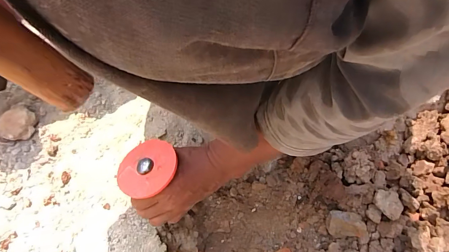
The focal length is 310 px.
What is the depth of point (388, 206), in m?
0.464
